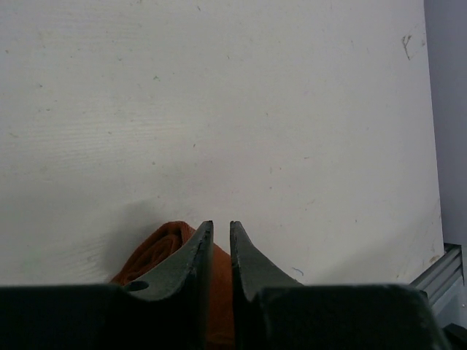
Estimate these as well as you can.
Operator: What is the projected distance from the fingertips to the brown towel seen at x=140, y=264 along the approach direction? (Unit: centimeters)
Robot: 2.1 centimeters
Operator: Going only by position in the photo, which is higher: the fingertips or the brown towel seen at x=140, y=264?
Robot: The fingertips
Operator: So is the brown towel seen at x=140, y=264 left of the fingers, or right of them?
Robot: Left
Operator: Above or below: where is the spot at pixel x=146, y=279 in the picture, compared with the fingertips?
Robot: Below
